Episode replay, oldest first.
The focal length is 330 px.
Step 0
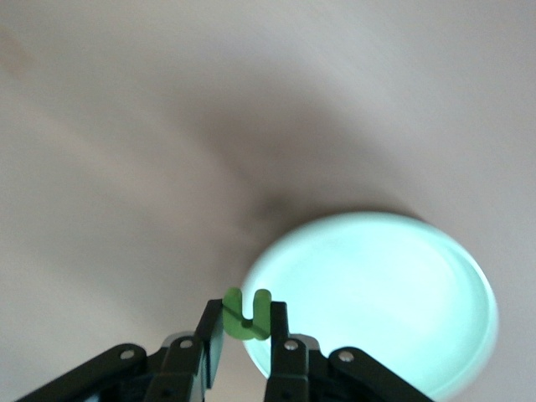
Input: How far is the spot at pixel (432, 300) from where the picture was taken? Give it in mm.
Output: 267 mm
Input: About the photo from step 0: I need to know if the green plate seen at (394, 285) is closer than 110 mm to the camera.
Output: nope
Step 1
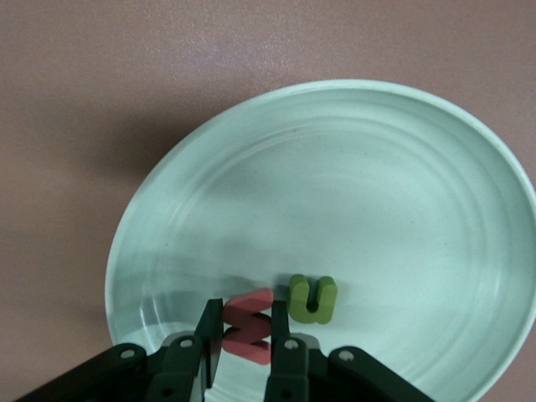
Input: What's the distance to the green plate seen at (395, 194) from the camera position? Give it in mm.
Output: 153 mm
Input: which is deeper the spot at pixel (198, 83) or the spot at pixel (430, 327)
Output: the spot at pixel (430, 327)
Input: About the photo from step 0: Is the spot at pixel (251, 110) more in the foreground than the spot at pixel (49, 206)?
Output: yep
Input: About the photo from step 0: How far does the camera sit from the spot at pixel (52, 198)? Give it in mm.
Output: 272 mm
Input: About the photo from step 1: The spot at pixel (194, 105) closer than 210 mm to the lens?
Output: yep
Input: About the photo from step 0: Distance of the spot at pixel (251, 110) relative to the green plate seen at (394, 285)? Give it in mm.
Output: 180 mm
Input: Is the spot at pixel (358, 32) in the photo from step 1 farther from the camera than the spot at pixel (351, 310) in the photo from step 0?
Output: nope
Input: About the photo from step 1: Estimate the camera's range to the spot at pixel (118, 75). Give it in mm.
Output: 135 mm
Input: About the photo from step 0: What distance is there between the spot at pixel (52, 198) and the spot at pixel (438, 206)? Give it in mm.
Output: 312 mm
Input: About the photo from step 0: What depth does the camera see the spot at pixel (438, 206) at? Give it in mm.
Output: 244 mm
